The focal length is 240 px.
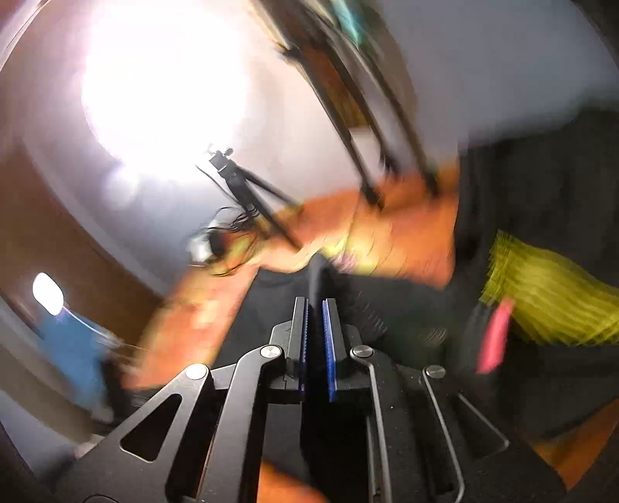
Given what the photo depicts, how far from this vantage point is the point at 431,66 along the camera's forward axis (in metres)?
0.215

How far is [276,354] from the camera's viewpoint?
3.02 inches

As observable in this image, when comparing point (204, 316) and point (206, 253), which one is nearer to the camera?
point (204, 316)

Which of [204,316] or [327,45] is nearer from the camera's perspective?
[327,45]

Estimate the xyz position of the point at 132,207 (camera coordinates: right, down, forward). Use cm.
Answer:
(-74.3, -14.6, 77.8)

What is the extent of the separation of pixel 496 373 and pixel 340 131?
0.881 feet

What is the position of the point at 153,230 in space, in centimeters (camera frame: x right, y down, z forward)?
(-68.9, -5.6, 87.1)

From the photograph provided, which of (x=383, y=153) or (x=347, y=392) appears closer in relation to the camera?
(x=347, y=392)

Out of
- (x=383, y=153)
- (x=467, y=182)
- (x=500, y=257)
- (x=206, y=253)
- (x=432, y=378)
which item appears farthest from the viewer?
(x=206, y=253)

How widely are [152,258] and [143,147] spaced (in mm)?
960

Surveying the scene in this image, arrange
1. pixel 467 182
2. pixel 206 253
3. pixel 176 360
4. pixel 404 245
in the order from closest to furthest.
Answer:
1. pixel 467 182
2. pixel 404 245
3. pixel 176 360
4. pixel 206 253

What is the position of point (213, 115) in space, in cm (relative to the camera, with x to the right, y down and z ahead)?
(-18.2, -23.7, 36.9)

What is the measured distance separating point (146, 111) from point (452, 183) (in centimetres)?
61.7

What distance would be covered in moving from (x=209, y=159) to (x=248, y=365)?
34.4 centimetres

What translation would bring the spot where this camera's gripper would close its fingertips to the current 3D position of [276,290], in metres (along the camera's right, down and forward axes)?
(-0.046, 0.023, 0.167)

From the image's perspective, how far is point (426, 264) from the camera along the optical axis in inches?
8.96

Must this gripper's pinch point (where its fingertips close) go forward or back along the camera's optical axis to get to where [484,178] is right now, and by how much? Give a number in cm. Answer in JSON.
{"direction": "forward", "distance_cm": 2.7}

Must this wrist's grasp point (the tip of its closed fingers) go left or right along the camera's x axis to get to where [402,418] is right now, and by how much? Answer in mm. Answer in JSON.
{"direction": "right", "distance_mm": 23}

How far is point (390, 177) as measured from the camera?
366 millimetres

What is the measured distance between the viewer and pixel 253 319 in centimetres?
29.4

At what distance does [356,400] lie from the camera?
65 mm

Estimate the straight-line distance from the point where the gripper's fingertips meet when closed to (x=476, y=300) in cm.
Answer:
11.1

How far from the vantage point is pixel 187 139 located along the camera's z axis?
43.2 cm

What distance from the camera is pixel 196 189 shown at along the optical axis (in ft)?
1.836

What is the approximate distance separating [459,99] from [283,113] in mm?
267

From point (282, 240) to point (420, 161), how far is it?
27.2 centimetres

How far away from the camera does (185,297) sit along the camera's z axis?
0.552m
